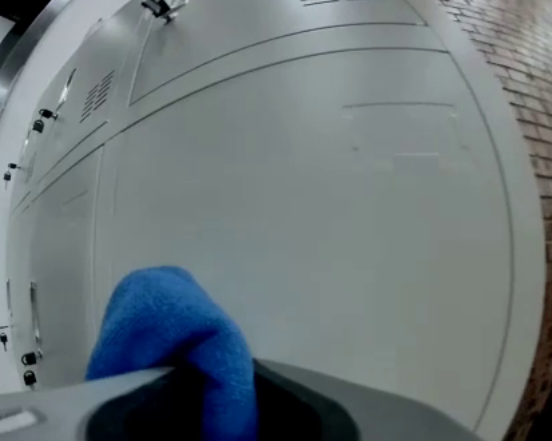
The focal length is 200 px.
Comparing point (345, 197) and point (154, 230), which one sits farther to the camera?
point (154, 230)

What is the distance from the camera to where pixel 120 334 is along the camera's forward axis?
6.3 cm

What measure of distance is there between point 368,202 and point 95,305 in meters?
0.227

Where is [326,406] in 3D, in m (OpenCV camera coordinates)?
(0.021, 0.060, 0.051)

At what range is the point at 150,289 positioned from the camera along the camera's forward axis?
0.079m

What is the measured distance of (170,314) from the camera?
0.239ft

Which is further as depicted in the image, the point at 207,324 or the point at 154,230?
the point at 154,230

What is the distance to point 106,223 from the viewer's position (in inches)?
5.46

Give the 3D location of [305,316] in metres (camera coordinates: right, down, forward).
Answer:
(0.016, 0.047, 0.096)

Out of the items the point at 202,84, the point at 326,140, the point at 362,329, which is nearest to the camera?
the point at 362,329

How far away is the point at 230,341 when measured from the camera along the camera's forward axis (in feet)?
0.257

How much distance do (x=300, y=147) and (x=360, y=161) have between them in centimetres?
3.2

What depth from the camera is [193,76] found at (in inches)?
5.72

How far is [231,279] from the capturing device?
0.106 m

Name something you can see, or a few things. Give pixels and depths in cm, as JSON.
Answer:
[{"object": "cloth", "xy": [181, 352], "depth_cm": 7.0}]

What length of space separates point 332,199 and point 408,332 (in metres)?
0.074

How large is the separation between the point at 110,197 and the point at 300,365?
0.646 feet

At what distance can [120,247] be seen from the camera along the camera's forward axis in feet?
0.426
